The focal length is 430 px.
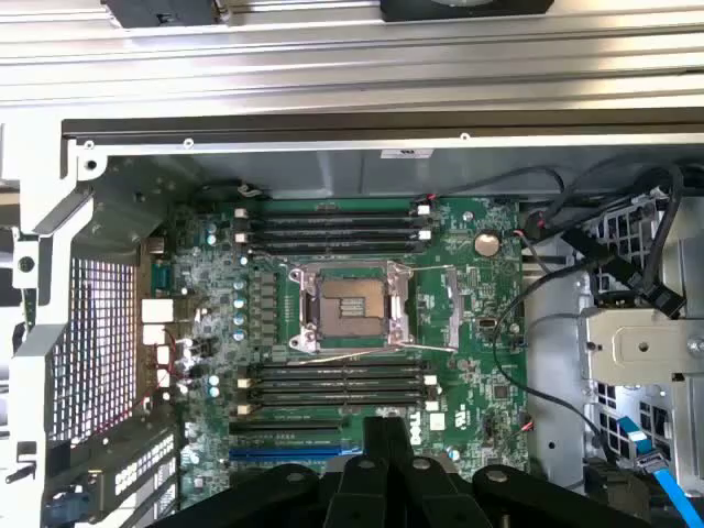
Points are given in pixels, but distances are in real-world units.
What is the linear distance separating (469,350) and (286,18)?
1.104 feet

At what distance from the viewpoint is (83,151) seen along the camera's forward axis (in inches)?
8.49

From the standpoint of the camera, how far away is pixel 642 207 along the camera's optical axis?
303mm

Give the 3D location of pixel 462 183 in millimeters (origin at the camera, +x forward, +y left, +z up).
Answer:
(320, -82, 64)

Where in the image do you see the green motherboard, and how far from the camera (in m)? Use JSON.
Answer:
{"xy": [474, 329], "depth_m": 0.357}

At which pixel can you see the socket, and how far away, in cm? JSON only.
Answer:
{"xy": [351, 306], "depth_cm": 35.8}

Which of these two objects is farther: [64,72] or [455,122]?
[64,72]

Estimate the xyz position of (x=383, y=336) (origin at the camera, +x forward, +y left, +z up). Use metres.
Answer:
(0.355, -0.026, -0.055)

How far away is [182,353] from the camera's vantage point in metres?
0.356

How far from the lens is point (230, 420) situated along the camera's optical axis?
13.93 inches

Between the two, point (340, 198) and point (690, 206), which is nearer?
point (690, 206)

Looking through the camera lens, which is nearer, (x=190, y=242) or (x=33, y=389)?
(x=33, y=389)

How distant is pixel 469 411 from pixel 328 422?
0.378 ft

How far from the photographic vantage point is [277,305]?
360 millimetres

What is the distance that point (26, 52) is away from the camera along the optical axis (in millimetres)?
393

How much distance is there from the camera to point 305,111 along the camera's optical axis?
15.18 inches

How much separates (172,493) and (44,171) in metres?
0.259

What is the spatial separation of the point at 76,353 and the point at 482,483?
9.78 inches

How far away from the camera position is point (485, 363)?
35.5cm
